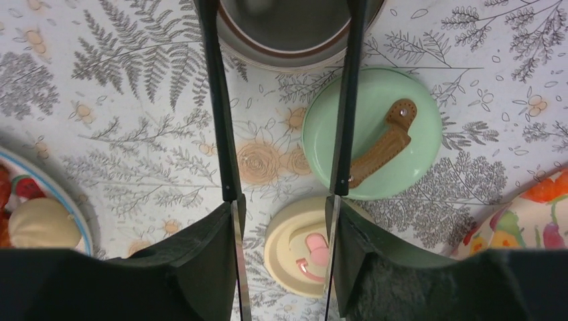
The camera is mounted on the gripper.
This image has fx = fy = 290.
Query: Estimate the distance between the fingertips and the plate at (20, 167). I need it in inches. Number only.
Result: 9.6
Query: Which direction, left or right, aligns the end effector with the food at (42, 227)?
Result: left
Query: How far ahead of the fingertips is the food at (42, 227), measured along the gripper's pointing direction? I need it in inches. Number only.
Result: 1.4
